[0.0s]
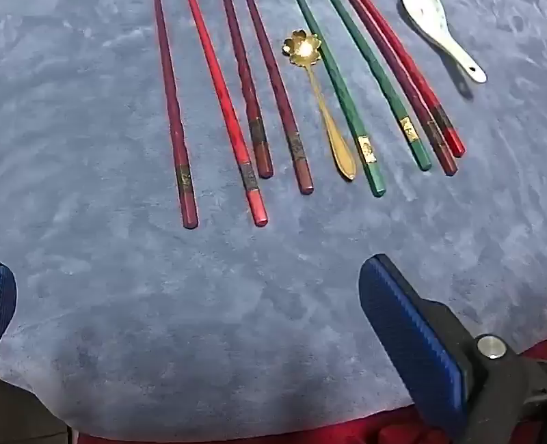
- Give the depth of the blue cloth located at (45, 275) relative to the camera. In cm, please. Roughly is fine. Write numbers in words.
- Twenty-two centimetres.
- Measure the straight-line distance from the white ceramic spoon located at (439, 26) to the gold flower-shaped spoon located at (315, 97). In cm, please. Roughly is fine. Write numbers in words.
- Fourteen centimetres.
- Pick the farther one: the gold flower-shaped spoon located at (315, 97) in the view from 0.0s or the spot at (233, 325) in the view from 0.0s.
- The gold flower-shaped spoon located at (315, 97) in the view from 0.0s.
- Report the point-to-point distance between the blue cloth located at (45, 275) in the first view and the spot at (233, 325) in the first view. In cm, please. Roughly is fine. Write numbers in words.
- Eleven centimetres.
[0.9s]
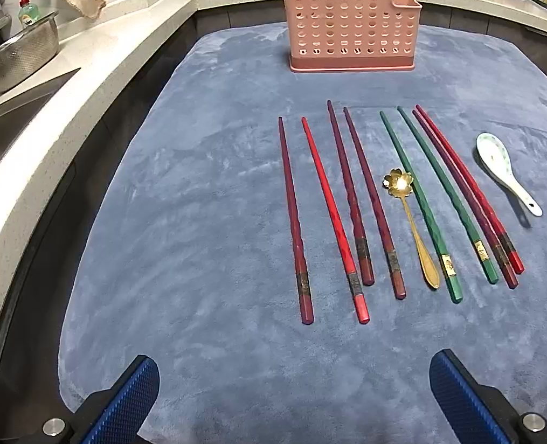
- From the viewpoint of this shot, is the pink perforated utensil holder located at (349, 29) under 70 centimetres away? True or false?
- True.
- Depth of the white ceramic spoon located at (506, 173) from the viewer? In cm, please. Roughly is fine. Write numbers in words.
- Twenty-seven centimetres.
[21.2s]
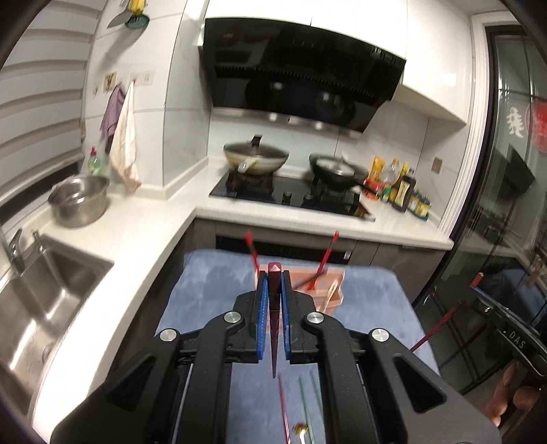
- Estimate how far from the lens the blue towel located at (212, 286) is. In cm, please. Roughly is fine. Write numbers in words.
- Fifty-one centimetres.
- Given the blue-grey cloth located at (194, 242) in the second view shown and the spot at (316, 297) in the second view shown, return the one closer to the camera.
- The spot at (316, 297) in the second view shown.
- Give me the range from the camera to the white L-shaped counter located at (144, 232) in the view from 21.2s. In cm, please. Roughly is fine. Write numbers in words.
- Fifty-five centimetres.
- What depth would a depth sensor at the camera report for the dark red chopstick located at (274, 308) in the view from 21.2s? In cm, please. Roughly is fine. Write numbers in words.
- Twelve centimetres.
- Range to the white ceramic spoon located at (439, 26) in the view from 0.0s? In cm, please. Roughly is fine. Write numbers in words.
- Thirty centimetres.
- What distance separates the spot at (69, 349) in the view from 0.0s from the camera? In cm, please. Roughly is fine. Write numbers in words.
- Twenty-one centimetres.
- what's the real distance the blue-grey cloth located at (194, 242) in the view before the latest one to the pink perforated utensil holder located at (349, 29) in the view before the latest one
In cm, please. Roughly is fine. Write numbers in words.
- Thirty-four centimetres.
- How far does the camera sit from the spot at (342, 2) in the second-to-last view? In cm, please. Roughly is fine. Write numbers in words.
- Thirty-five centimetres.
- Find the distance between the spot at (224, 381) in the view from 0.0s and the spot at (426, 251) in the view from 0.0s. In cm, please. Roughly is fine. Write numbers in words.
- Fourteen centimetres.
